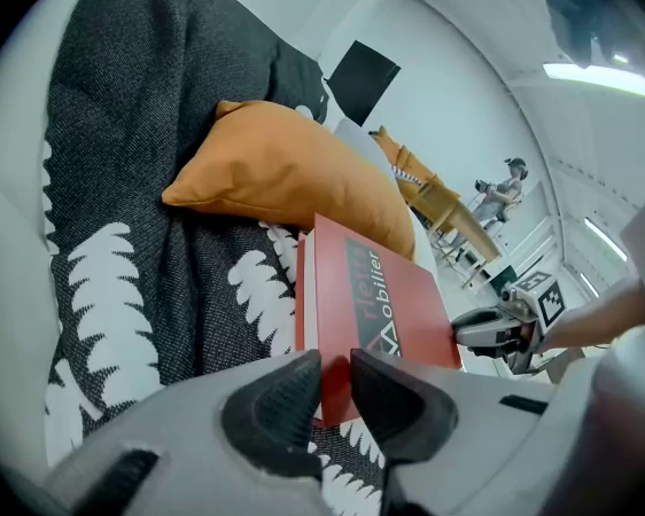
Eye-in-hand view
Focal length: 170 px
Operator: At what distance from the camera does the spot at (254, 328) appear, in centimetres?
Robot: 11.6
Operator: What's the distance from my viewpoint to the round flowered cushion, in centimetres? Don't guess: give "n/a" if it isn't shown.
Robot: n/a
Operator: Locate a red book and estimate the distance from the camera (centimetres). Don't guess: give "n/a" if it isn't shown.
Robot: (371, 306), 13.3 cm
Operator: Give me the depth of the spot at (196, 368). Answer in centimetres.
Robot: 8.2
